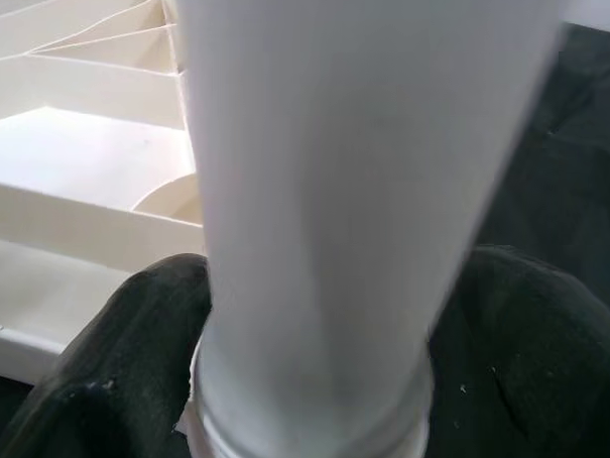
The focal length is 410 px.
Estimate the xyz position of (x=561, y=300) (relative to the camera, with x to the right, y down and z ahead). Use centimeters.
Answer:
(4.1, 1.1, 6.6)

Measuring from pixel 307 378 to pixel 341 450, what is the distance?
15 mm

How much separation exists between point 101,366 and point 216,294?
21mm

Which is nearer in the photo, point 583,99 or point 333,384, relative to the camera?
point 333,384

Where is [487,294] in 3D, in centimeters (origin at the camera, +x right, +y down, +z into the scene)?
(3.3, 1.2, 7.5)

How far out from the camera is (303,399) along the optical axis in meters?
0.063

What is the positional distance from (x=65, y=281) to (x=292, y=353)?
5.36 inches

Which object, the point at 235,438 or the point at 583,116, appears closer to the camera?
the point at 235,438

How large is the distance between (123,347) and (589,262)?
0.664ft

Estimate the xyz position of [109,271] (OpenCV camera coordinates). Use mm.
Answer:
(-77, 17, 161)

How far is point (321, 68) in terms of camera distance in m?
0.052

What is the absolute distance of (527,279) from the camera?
71 millimetres

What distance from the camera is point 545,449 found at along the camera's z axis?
0.066 meters

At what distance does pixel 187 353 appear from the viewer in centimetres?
6.7

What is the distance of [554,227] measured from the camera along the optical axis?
0.665ft

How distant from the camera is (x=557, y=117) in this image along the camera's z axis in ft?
0.934

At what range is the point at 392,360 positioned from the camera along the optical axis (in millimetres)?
66

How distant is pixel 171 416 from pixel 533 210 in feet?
0.676

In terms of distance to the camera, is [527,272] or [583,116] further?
[583,116]

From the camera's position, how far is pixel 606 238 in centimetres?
20.0
